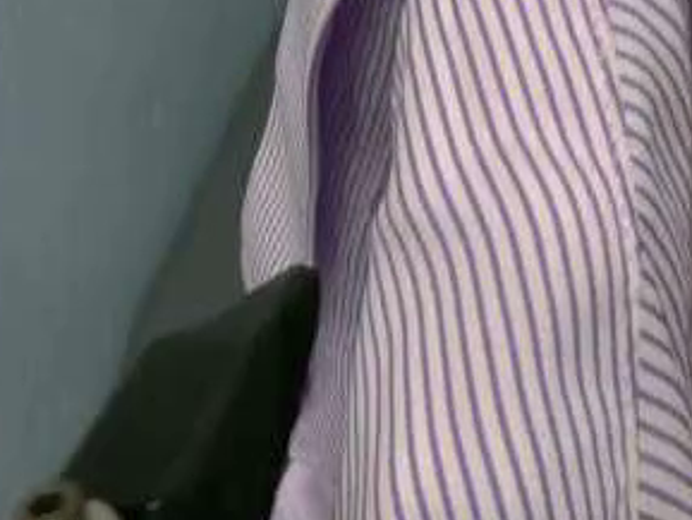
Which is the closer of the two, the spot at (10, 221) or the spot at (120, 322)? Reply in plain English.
Of the spot at (10, 221) and the spot at (120, 322), the camera is closer to the spot at (10, 221).
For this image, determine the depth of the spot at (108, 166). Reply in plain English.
The distance from the camera to the spot at (108, 166) is 64.8 cm.
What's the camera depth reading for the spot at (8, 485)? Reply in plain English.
The spot at (8, 485) appears at a camera distance of 58.3 cm.
